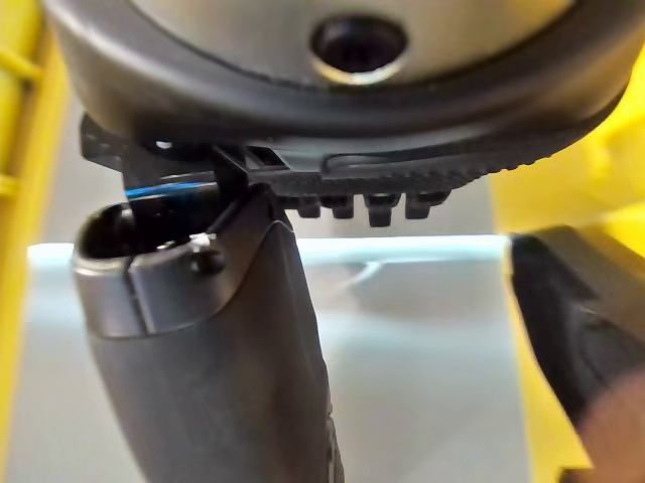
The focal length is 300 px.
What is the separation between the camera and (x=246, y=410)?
5.9 cm

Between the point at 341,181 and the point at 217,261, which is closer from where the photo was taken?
the point at 217,261

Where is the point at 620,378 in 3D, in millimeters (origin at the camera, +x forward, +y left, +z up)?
(85, -83, -37)

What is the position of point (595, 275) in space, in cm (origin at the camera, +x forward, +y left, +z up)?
(6.5, -5.8, -0.6)

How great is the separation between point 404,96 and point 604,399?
0.244 feet

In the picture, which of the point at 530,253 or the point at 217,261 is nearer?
the point at 217,261

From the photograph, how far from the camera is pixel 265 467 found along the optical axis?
6.6 centimetres

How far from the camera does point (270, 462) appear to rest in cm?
6.6

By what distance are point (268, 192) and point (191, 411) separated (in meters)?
0.045

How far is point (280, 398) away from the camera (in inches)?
2.56

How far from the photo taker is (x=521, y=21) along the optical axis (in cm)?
4.4

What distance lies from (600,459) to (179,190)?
0.441 feet

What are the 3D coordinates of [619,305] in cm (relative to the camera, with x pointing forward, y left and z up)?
(6.1, -5.9, -1.2)

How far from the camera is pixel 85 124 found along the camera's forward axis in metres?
0.066

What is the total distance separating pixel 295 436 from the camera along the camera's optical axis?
0.232 ft

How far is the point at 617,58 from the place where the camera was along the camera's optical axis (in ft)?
0.164

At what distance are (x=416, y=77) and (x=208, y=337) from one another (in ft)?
0.177

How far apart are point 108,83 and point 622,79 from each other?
0.304 ft

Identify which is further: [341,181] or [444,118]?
[341,181]

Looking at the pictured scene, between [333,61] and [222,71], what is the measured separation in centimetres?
1.7

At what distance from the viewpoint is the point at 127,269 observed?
0.144 feet
